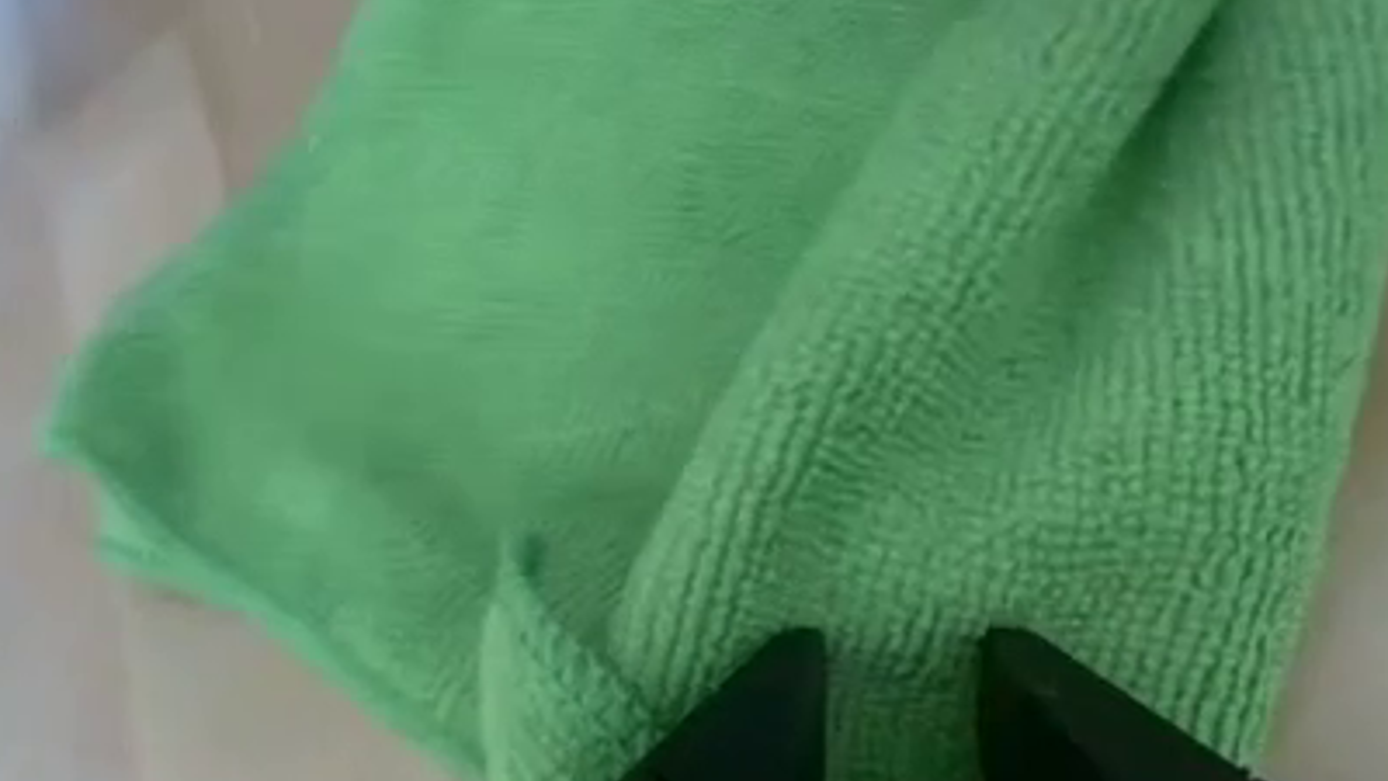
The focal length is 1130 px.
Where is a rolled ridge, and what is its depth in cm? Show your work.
Position in the image: (883, 307)
Opposite edges: (843, 194), (1002, 312)
Span in the image = √((1002 − 843)² + (312 − 194)²) = 198 px
Real span ≈ 1.9 cm
Distance from the camera = focal length × real span ÷ span in the image = 1130 × 1.9 ÷ 198 = 10.8 cm
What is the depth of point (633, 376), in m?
0.15
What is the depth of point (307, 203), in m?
0.19
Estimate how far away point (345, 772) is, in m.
0.17
